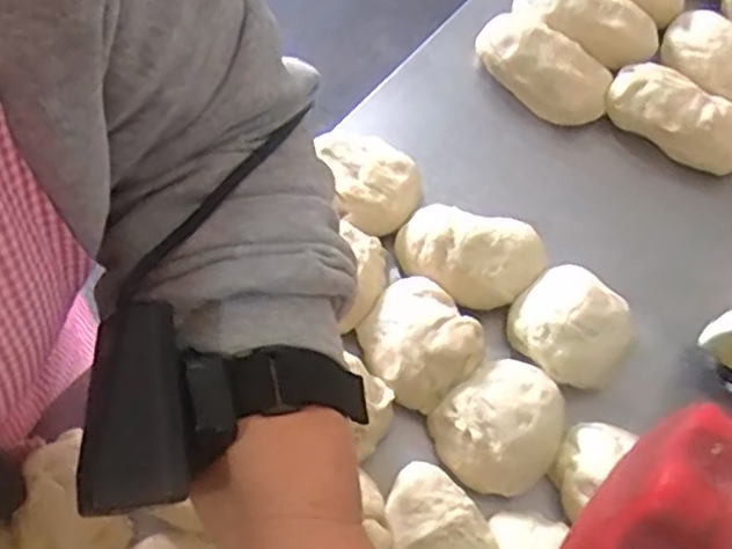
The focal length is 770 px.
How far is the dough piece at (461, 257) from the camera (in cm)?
48.2
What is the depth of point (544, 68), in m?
0.528
